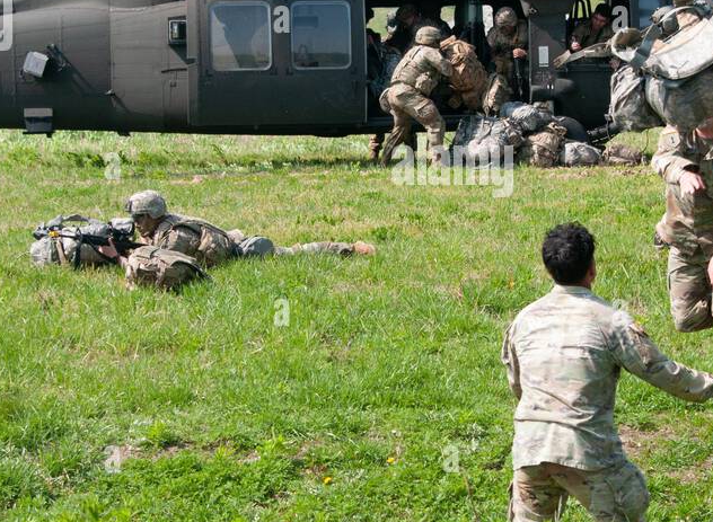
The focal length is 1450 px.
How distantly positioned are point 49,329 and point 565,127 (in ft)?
30.6

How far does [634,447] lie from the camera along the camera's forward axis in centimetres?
774

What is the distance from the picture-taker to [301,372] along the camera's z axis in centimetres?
881

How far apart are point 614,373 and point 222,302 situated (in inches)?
193

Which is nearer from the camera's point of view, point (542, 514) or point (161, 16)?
point (542, 514)

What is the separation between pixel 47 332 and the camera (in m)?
9.70

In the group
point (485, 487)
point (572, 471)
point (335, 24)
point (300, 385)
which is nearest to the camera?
point (572, 471)

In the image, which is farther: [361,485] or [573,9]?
[573,9]

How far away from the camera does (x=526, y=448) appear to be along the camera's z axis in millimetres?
5683

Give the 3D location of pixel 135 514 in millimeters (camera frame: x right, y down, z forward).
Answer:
(-1043, 1203, 7000)

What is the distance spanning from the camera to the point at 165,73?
58.6ft

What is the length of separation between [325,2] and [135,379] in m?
9.77

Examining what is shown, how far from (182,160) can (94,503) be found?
44.0ft

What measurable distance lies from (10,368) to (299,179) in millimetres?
7850

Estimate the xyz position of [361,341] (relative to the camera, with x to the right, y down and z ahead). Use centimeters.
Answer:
(3, 52, 951)

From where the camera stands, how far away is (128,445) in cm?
789

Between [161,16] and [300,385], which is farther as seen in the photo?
[161,16]

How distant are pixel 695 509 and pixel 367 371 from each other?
250 centimetres

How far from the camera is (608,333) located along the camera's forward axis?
222 inches

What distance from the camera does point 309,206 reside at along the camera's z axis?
14357mm

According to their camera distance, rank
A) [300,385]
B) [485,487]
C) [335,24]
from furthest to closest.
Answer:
[335,24], [300,385], [485,487]

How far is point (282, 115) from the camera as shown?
17947mm

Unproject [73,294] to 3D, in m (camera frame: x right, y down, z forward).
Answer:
(-2.04, 0.24, 10.68)
